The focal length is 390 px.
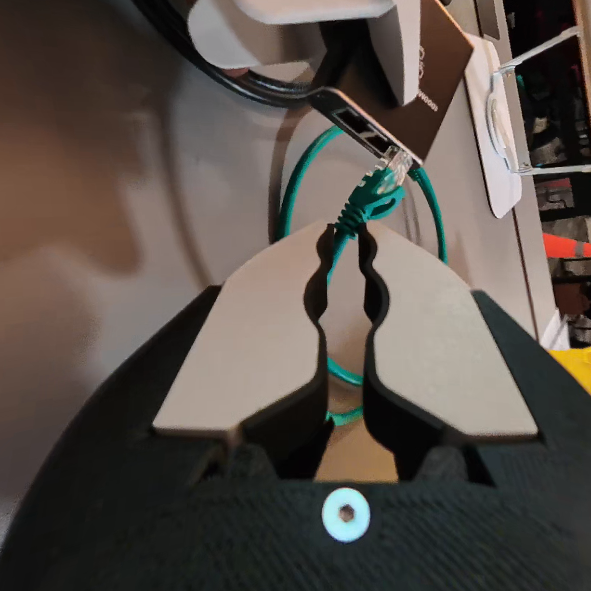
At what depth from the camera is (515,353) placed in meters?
0.08

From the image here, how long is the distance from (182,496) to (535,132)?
14.143 ft

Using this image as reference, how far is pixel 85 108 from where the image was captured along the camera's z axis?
138mm

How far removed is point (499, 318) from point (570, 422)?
0.086ft

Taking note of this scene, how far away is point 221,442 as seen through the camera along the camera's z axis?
6.9 cm

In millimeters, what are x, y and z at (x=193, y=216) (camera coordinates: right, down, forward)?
(-41, -35, 166)

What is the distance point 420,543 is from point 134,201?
141mm

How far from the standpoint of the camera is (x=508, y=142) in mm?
473

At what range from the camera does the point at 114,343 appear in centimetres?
14.7

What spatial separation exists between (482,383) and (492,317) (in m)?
0.02

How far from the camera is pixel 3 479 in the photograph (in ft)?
0.42

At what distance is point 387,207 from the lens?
0.14m

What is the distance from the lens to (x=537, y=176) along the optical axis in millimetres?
3572

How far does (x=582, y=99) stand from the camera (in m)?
1.38

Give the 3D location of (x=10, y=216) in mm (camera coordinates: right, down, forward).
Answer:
(-83, -25, 126)

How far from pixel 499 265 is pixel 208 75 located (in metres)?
0.41

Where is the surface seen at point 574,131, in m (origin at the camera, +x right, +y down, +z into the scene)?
(1.186, -0.697, 1.419)

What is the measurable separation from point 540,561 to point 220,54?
162mm
